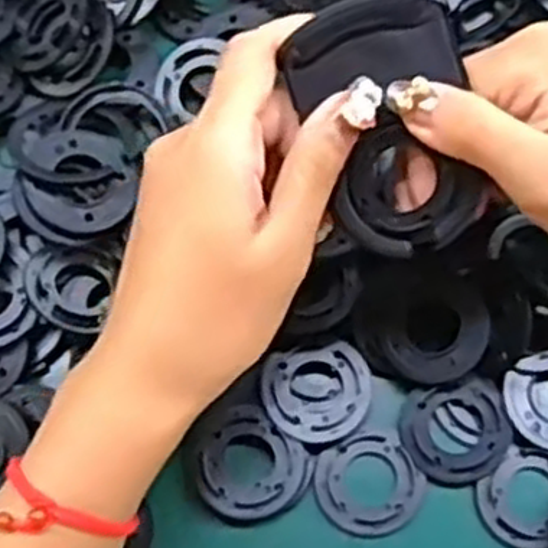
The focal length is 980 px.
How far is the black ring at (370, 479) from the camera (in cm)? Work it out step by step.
Endpoints: (313, 485), (426, 485)
True span ≈ 4.6 cm
Apparent span = 426 - 313 = 113 px
Depth = focal length × true span / apparent span = 980 × 4.6 / 113 = 39.9 cm
